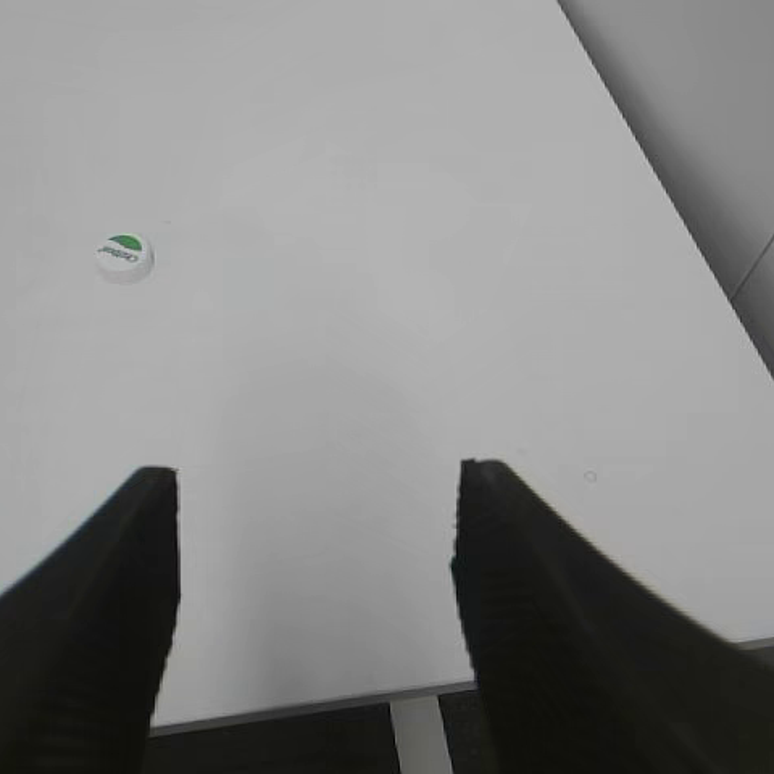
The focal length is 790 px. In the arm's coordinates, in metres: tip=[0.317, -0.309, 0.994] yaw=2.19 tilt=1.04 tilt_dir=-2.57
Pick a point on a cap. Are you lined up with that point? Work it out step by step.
Cap: pixel (123, 255)
Spot straight below the gripper: (266, 762)
Gap right in the image: about -0.088 m
Gap up in the image: about 0.253 m
Image right, in the arm's axes = (cos(yaw), sin(yaw)) = (cos(2.19), sin(2.19)) = (-0.580, 0.814)
Image up, in the arm's axes = (-sin(yaw), cos(yaw)) = (-0.814, -0.580)
Move = gap right * image right + gap up * image up = -0.088 * (-0.580, 0.814) + 0.253 * (-0.814, -0.580) = (-0.155, -0.218) m
Target = tip + move = (0.317, -0.309) + (-0.155, -0.218) = (0.162, -0.527) m
Length of the move = sqrt((-0.155)^2 + (-0.218)^2) = 0.267 m
Lined up (within 0.02 m)? 0.267 >= 0.02, so no
